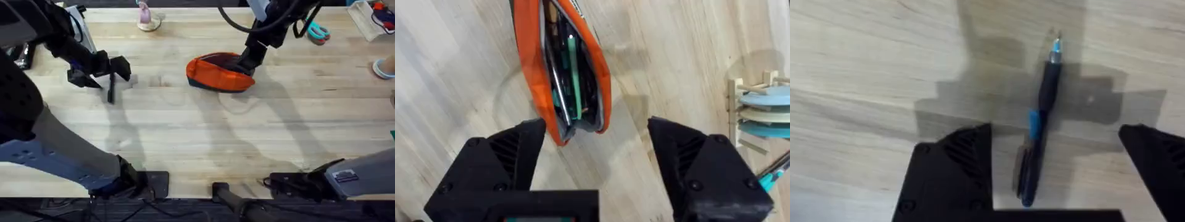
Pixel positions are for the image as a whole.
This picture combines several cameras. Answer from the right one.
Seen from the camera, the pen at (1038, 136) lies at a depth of 20.7 cm.
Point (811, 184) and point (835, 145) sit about 4.4 cm from each other.
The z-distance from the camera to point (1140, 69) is 19.6 cm.
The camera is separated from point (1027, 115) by 20.6 cm.
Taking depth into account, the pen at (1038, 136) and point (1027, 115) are 1.8 cm apart.
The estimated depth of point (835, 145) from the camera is 20.6 cm.
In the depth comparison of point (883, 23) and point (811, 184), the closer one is point (883, 23).
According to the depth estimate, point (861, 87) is 18.7 cm from the camera.
